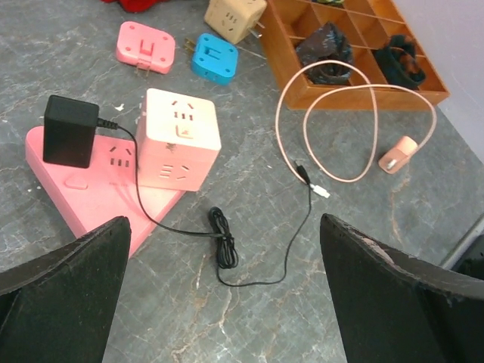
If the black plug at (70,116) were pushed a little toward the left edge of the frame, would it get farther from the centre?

Yes.

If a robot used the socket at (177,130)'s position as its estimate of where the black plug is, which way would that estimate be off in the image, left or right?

Right.

